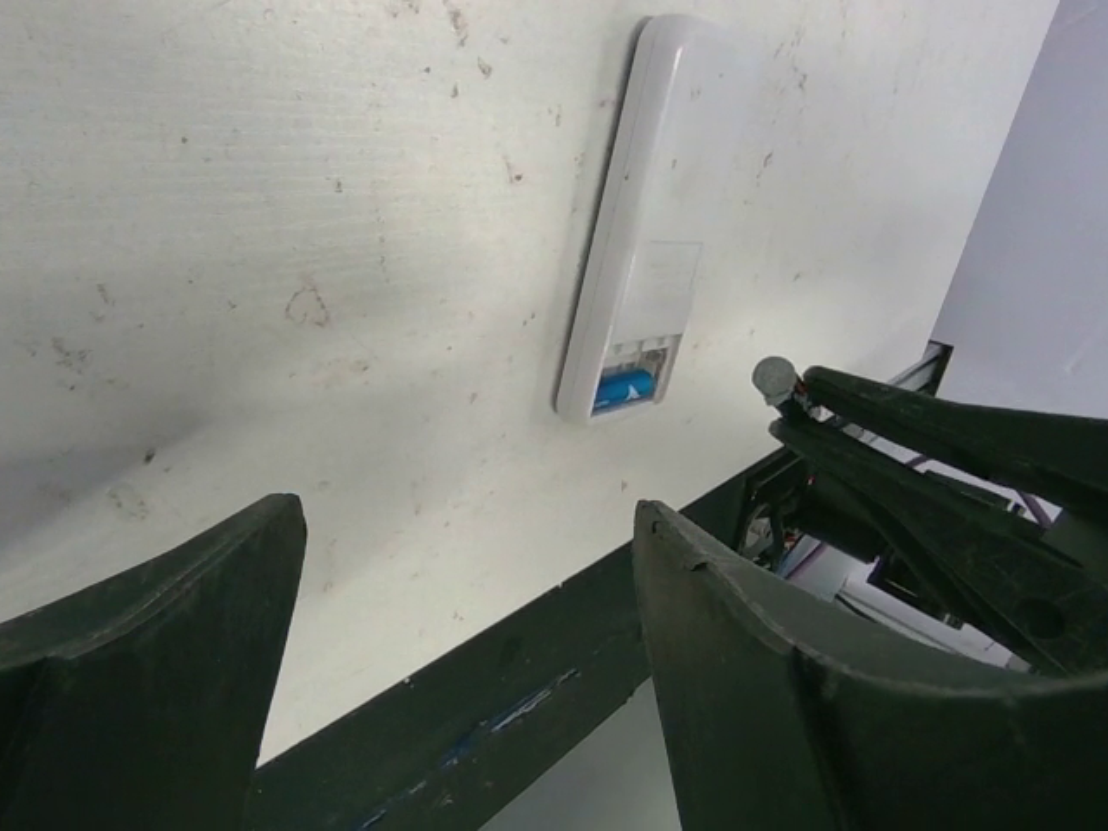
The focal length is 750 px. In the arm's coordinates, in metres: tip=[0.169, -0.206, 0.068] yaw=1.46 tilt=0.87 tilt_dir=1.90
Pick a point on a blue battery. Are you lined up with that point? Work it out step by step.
Blue battery: at (627, 388)
Spot straight below the gripper: (294, 403)
Offset right in the picture ≈ 0.126 m
Offset up in the picture ≈ -0.041 m
Picture right, in the arm's axes = (cos(yaw), sin(yaw)) = (cos(1.46), sin(1.46)) = (0.111, 0.994)
Picture up, in the arm's axes = (-sin(yaw), cos(yaw)) = (-0.994, 0.111)
Move = offset right * picture right + offset up * picture up = 0.126 * (0.111, 0.994) + (-0.041) * (-0.994, 0.111) = (0.055, 0.121) m
Goal = tip + move = (0.169, -0.206) + (0.055, 0.121) = (0.224, -0.085) m
Distance to move = sqrt(0.055^2 + 0.121^2) = 0.133 m
Lined up (within 0.02 m)? 0.133 >= 0.02, so no
